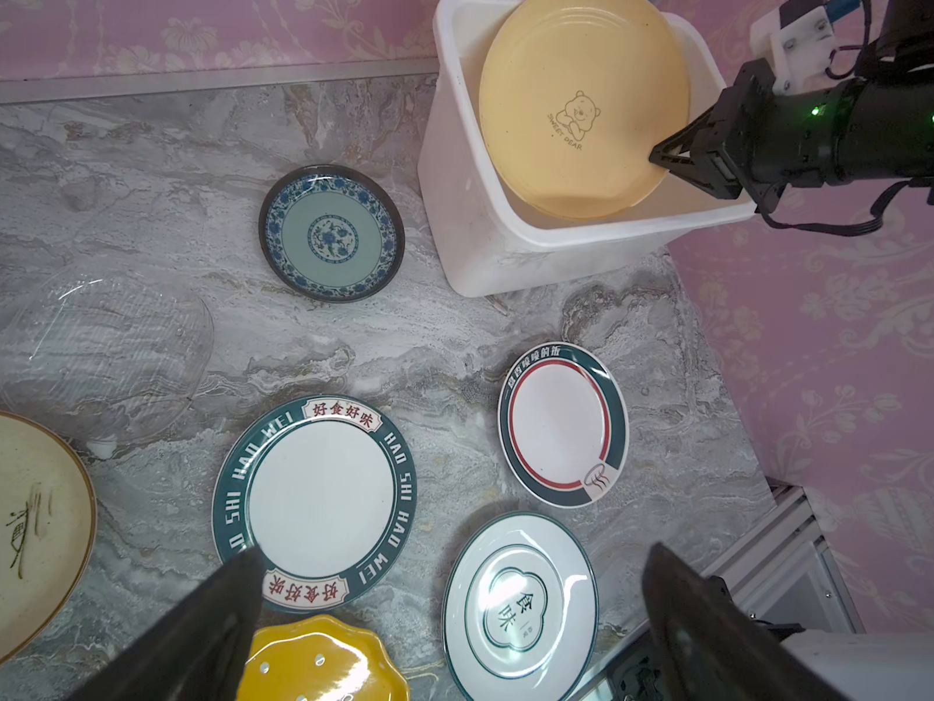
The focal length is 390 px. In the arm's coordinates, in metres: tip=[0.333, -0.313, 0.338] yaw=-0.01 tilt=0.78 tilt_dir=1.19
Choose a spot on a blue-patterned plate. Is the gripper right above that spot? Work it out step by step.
Blue-patterned plate: at (330, 234)
Where the gripper would land: (339, 480)
Error right in the picture ≈ -0.024 m
Error up in the picture ≈ 0.245 m
Picture right, in the arm's axes = (cos(yaw), sin(yaw)) = (cos(-0.01), sin(-0.01)) = (1.000, -0.010)
Picture up, in the arm's axes = (-sin(yaw), cos(yaw)) = (0.010, 1.000)
Move = error right × picture right + error up × picture up = -0.024 × (1.000, -0.010) + 0.245 × (0.010, 1.000) = (-0.022, 0.245) m
Target = tip + move = (0.333, -0.313) + (-0.022, 0.245) = (0.311, -0.068) m
Distance to move = √((-0.022)² + 0.245²) = 0.246 m
Lined up (within 0.02 m)? 0.246 ≥ 0.02, so no
